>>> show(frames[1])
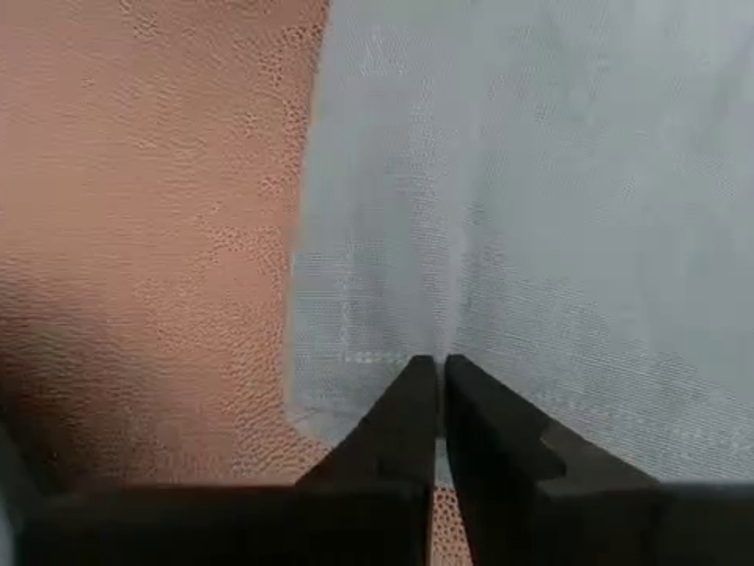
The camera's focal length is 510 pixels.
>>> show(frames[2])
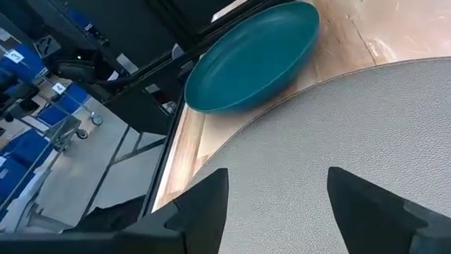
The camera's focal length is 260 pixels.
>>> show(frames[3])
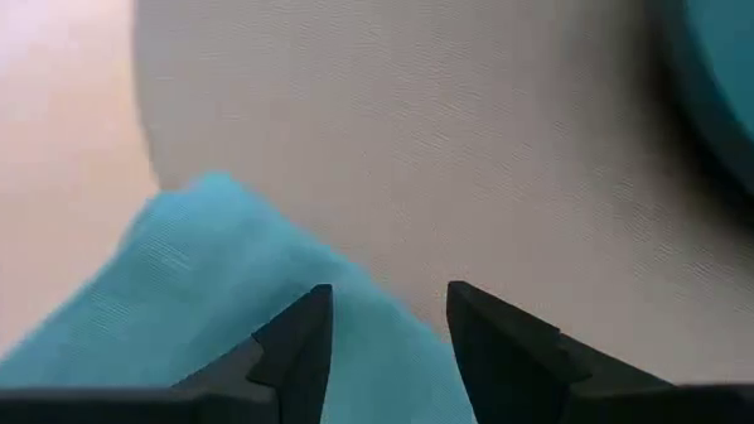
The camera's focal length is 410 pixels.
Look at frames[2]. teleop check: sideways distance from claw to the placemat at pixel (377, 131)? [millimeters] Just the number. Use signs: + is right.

84

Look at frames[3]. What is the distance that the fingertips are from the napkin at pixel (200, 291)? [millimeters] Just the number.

58

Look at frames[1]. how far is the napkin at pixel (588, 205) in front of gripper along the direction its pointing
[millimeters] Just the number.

18

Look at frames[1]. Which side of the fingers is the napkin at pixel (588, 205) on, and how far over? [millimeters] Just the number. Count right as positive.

35

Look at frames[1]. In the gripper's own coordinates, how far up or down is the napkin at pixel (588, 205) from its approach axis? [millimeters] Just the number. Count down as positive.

-32

